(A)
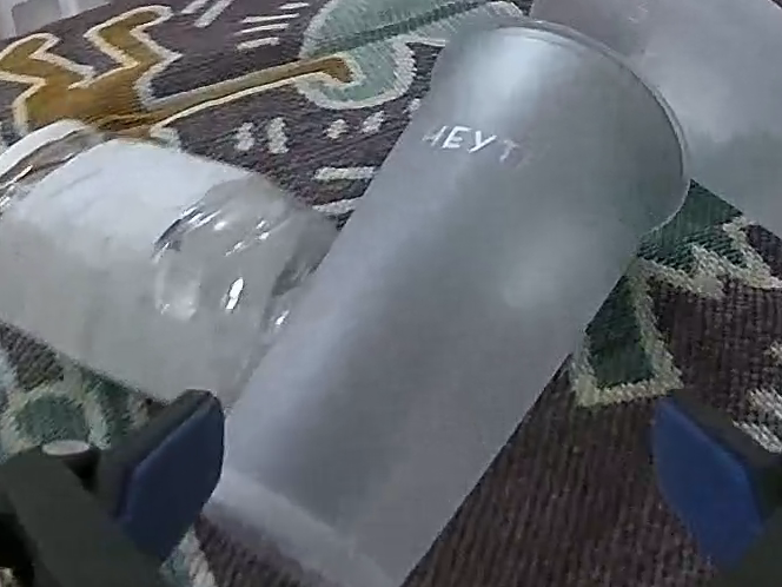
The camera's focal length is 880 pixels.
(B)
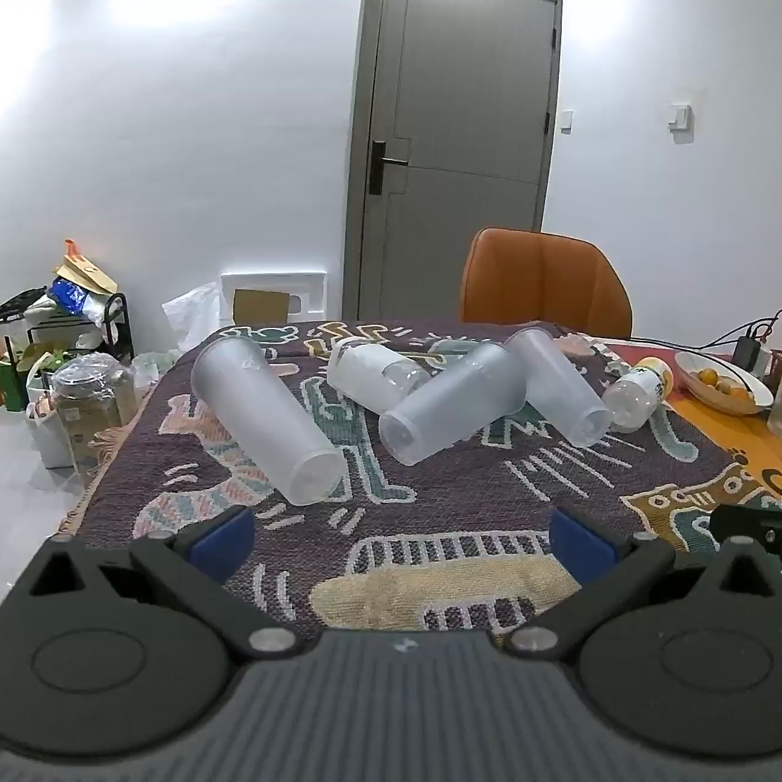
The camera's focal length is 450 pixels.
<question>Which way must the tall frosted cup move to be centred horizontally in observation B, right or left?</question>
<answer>right</answer>
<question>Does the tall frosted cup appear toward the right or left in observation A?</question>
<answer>right</answer>
